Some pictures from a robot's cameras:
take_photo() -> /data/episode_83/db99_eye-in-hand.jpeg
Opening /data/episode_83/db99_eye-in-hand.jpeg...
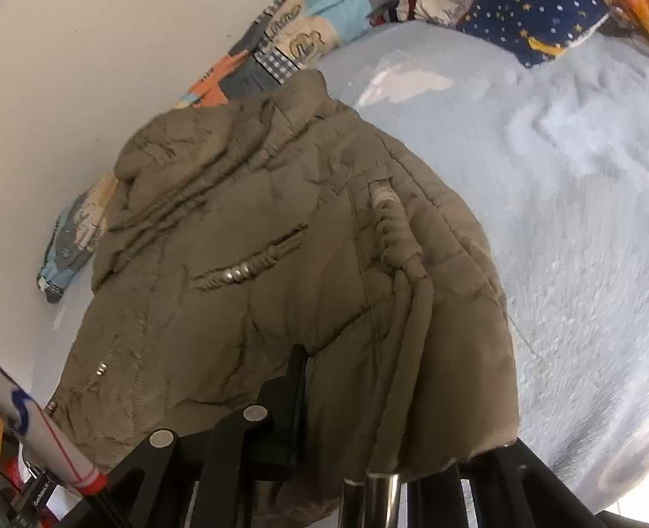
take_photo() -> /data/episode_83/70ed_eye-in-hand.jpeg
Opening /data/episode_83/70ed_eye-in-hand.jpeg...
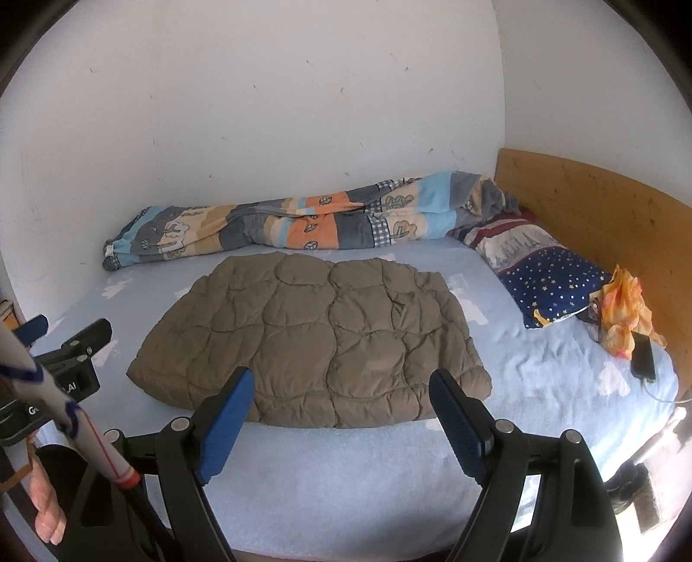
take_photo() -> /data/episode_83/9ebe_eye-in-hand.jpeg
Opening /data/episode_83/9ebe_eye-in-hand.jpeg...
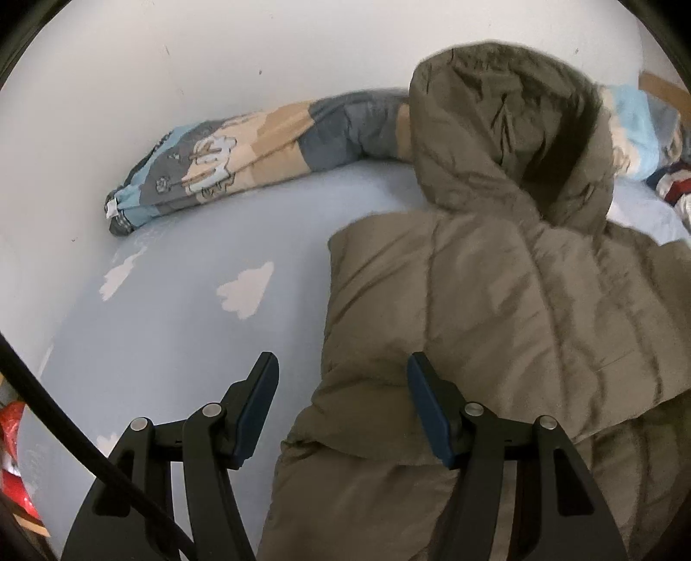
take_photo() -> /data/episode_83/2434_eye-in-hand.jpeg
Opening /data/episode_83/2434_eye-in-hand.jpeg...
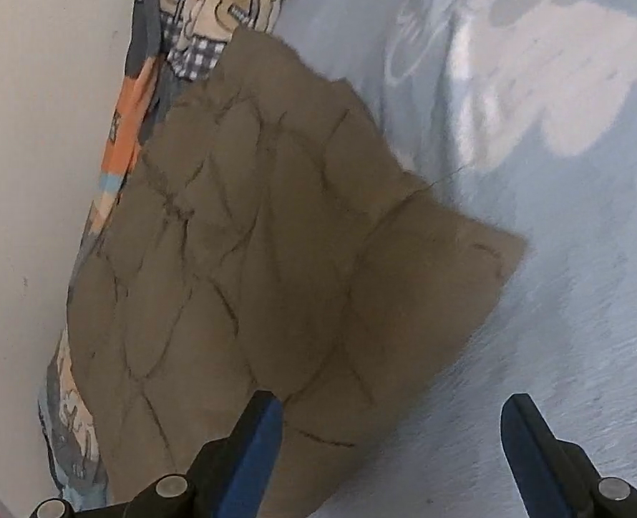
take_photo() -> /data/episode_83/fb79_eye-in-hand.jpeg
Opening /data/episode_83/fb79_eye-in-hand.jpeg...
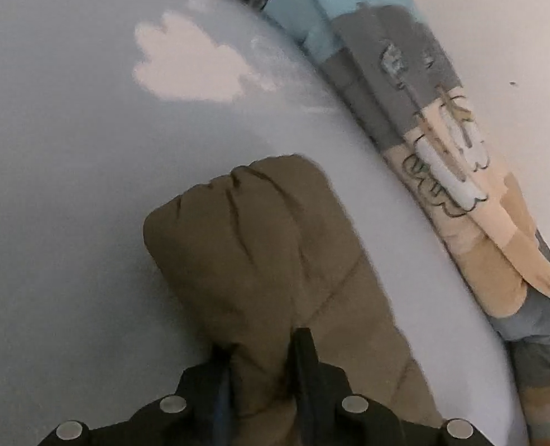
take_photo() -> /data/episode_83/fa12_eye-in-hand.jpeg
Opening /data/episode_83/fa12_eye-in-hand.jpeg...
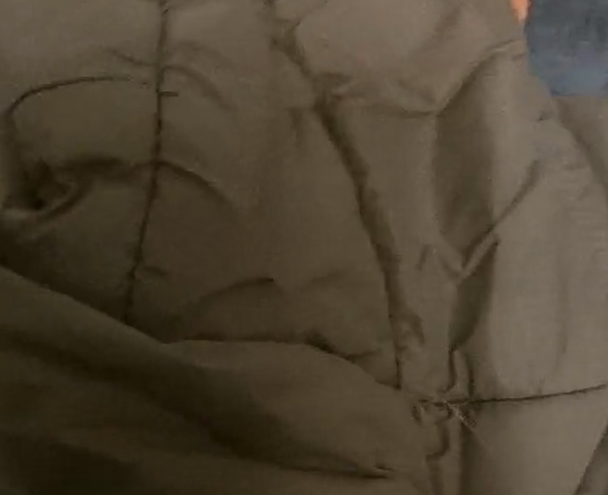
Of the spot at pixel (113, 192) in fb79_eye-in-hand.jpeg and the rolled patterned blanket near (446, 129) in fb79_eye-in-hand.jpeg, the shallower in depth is the spot at pixel (113, 192) in fb79_eye-in-hand.jpeg.
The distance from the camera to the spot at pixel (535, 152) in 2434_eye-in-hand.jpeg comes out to 18 centimetres.
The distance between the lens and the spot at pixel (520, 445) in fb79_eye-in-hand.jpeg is 33 centimetres.
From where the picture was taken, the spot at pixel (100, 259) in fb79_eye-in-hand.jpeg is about 12 centimetres away.
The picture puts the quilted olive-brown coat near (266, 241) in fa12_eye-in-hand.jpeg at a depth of 12 centimetres.
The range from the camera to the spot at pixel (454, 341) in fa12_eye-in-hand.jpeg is 12 centimetres.
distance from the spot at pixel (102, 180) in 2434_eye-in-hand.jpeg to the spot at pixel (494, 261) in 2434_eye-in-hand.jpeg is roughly 70 centimetres
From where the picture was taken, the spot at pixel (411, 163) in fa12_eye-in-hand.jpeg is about 13 centimetres away.
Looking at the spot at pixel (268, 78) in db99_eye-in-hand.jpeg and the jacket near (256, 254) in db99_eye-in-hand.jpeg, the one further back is the spot at pixel (268, 78) in db99_eye-in-hand.jpeg.
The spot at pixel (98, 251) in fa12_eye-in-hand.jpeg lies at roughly 11 centimetres from the camera.
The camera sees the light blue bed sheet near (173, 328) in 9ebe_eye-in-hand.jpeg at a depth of 27 centimetres.
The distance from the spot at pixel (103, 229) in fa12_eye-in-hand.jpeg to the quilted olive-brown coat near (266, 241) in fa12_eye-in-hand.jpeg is 3 centimetres.
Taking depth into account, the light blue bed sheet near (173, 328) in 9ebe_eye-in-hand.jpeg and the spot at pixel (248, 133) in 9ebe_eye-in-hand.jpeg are 45 centimetres apart.
